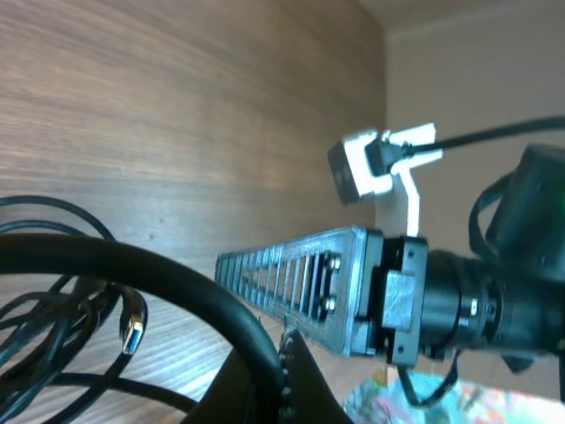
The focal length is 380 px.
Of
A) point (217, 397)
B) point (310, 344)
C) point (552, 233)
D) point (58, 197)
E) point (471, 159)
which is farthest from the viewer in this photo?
point (471, 159)

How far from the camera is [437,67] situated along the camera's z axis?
82.4 centimetres

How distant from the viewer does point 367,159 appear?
224 millimetres

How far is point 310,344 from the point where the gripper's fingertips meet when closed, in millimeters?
566

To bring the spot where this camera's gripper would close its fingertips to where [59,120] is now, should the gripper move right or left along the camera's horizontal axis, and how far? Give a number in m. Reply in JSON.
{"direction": "left", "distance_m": 0.178}

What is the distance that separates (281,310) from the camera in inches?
7.82

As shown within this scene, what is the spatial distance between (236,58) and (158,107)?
0.477 feet

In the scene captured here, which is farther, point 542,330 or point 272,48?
point 272,48

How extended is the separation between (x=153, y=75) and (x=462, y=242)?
69.7 centimetres

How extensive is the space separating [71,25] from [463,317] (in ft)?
1.186

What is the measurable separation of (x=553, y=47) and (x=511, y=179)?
0.679 meters

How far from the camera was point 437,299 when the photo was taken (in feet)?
0.680

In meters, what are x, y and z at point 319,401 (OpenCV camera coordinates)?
(0.006, 0.030, 0.060)

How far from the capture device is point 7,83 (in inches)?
10.77

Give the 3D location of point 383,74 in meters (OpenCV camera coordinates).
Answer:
(0.231, -0.315, 0.881)

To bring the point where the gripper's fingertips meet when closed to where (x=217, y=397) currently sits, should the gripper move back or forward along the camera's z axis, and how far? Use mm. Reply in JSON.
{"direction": "back", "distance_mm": 34}

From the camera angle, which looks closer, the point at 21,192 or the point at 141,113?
the point at 21,192

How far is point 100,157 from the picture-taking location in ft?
1.091

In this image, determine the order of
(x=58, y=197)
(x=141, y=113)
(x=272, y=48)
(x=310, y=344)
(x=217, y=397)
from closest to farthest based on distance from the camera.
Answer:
(x=217, y=397)
(x=58, y=197)
(x=141, y=113)
(x=272, y=48)
(x=310, y=344)

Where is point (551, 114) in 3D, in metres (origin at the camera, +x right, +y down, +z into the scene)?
(0.495, -0.179, 0.708)

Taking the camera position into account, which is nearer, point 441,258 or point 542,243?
point 542,243

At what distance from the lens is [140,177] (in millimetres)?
366

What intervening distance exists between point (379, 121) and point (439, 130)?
0.128 m

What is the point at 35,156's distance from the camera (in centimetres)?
28.9

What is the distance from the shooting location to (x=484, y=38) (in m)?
0.768

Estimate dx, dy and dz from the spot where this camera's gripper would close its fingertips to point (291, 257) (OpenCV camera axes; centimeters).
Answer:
(0.8, -1.0, 10.3)

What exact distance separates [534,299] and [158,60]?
374mm
